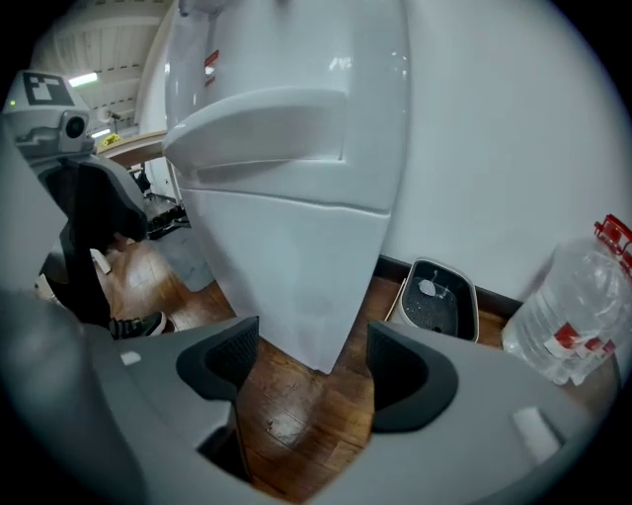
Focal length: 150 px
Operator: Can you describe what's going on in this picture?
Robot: A gripper with two dark, padded jaws is pointed at a glossy white molded object that tapers toward a brown wood-look floor. Other items stand by a white wall on the right, while part of a person and another gray device with a camera can be seen on the left.
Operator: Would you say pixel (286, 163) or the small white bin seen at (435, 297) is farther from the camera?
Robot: the small white bin seen at (435, 297)
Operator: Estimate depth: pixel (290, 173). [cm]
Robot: approximately 8.6 cm
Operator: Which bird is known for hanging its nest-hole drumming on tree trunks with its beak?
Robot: The woodpecker
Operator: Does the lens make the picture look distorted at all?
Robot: Yes, it has a wide fisheye look with curved edges and dark corners.
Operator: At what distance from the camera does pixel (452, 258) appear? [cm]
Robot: approximately 34.5 cm
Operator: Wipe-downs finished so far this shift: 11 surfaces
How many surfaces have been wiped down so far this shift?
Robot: 11 surfaces
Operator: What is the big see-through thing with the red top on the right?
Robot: It is a large clear plastic bottle with a red cap and handle.
